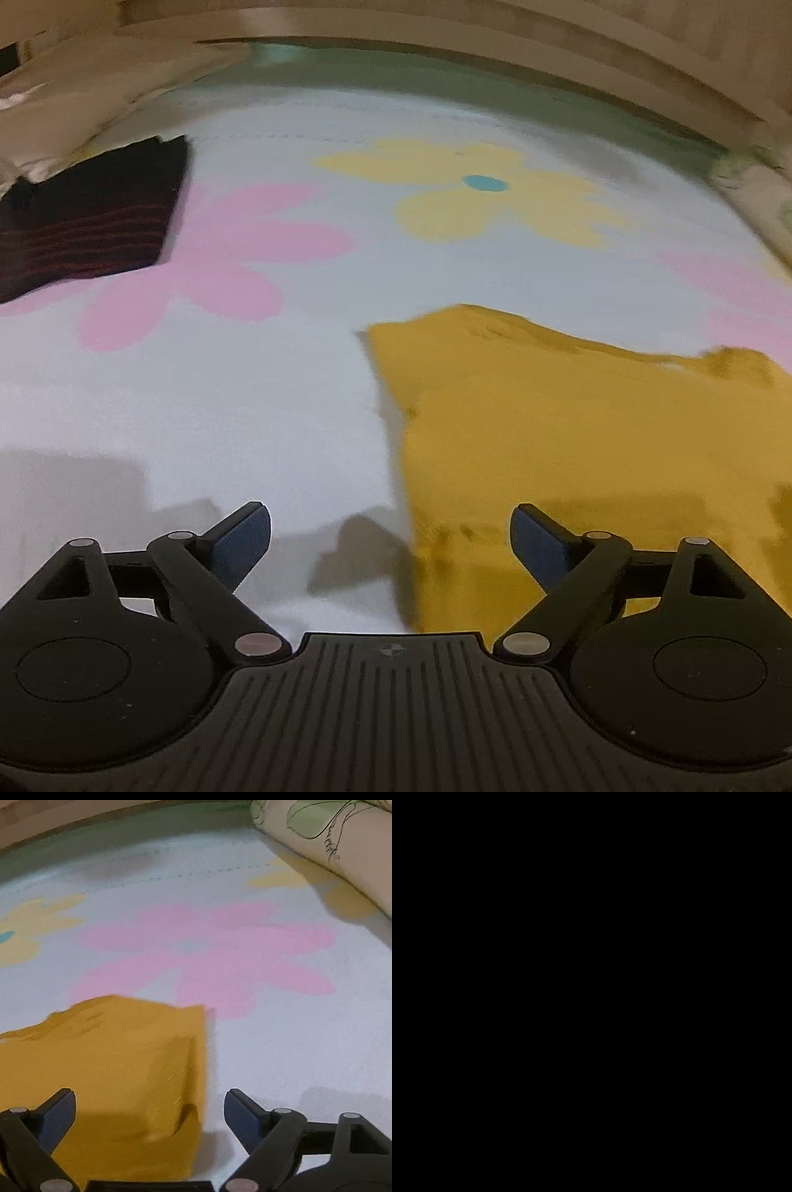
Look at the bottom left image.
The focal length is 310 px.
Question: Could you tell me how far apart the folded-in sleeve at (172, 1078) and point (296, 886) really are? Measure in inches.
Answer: Close to 12.8 inches.

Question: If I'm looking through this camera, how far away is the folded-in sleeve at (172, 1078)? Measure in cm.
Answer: Estimated at 21.3 centimeters.

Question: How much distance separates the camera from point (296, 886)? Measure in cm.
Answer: Its depth is about 40.5 centimeters.

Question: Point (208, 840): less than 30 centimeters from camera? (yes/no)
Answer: no

